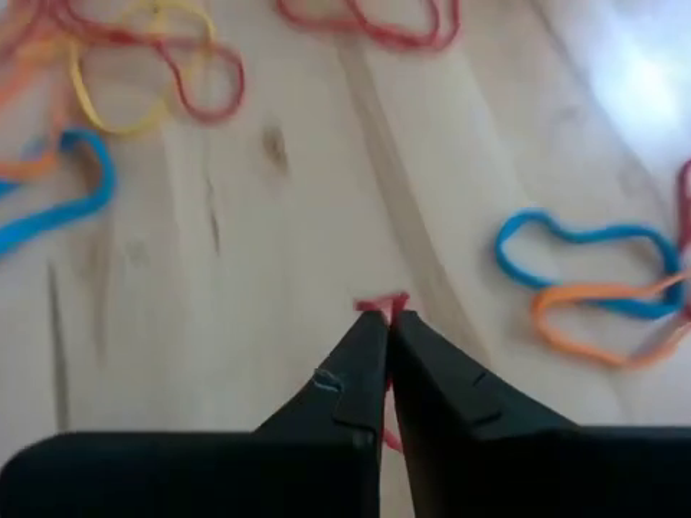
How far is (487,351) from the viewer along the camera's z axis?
0.160 metres

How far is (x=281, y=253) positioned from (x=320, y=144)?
48 millimetres

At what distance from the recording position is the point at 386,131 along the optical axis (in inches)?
7.44

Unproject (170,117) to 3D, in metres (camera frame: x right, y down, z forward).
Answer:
(-0.068, -0.055, 0.182)

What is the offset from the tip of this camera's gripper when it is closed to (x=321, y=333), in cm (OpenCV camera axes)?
(-1.9, 0.7, 4.8)

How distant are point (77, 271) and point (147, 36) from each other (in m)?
0.105

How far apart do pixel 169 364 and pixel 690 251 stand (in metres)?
0.198

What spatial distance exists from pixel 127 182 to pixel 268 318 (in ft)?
0.240

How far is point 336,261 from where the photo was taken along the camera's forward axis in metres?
0.167

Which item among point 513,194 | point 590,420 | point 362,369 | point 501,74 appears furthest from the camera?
point 501,74

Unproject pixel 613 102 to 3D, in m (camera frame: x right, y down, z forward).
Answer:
(0.120, -0.070, 0.206)

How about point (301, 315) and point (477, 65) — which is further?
point (477, 65)

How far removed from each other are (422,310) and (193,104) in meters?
0.120

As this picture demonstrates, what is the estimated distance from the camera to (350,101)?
19.3 cm

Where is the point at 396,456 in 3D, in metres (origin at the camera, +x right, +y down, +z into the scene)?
(0.016, 0.061, 0.145)

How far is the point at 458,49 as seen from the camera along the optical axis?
20.9 centimetres

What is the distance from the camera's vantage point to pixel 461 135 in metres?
0.191

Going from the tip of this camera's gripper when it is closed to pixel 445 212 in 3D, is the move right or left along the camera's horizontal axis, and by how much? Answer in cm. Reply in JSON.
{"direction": "right", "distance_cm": 2.7}

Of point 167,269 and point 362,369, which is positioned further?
point 167,269

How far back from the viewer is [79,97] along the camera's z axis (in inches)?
7.05

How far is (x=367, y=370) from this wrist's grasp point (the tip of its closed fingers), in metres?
0.035

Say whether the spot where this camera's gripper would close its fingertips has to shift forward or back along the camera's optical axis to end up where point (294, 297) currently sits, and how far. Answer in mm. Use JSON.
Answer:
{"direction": "forward", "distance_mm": 51}

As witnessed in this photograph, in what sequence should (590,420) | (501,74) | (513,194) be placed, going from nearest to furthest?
(590,420) < (513,194) < (501,74)

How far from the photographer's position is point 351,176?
0.180 meters

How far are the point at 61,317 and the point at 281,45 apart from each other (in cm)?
13.7

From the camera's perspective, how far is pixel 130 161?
0.173 m

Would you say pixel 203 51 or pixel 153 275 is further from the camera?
pixel 203 51
